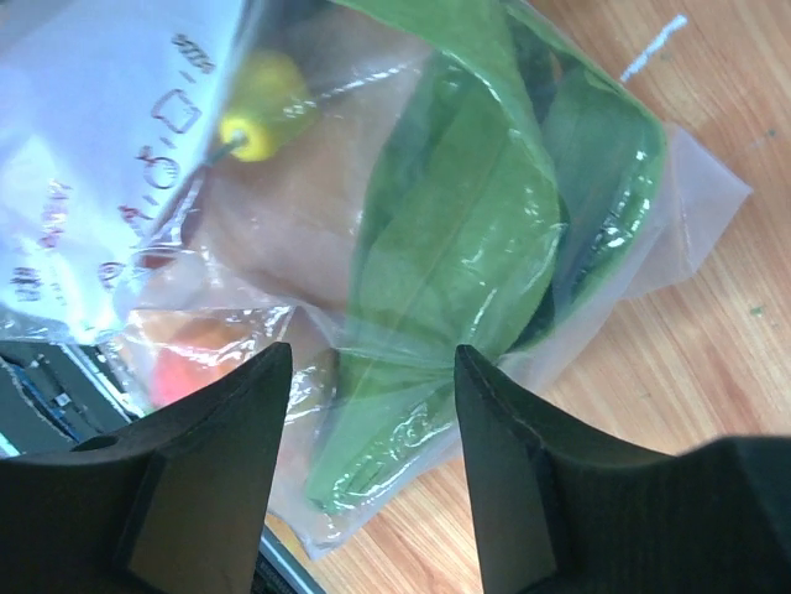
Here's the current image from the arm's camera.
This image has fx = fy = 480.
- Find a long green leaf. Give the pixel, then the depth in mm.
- (470, 210), 158 millimetres
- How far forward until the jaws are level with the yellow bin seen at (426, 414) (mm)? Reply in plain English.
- I can't find the yellow bin in this picture.
